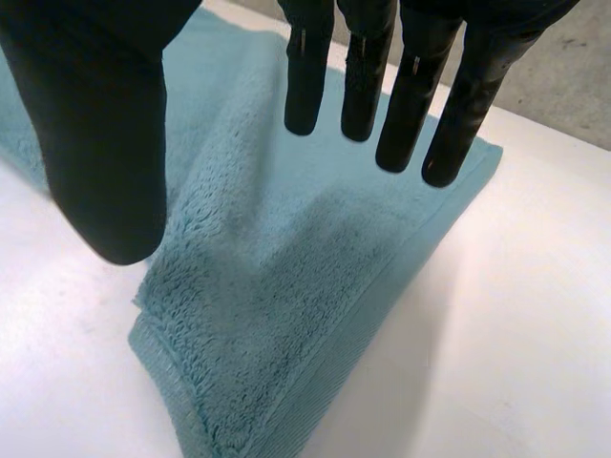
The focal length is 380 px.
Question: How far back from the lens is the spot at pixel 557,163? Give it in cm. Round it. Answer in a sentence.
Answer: The distance from the camera to the spot at pixel 557,163 is 44 centimetres.

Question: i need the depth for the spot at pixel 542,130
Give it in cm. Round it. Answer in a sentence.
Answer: From where the picture was taken, the spot at pixel 542,130 is about 53 centimetres away.

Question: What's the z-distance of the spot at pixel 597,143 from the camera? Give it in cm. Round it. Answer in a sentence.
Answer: The depth of the spot at pixel 597,143 is 54 centimetres.

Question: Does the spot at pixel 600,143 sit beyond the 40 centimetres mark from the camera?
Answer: yes

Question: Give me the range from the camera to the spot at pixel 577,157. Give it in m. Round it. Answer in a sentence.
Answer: The camera is separated from the spot at pixel 577,157 by 0.48 metres.

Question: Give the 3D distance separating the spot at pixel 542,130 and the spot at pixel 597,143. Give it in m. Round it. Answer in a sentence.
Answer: The direct distance between the spot at pixel 542,130 and the spot at pixel 597,143 works out to 0.09 metres.

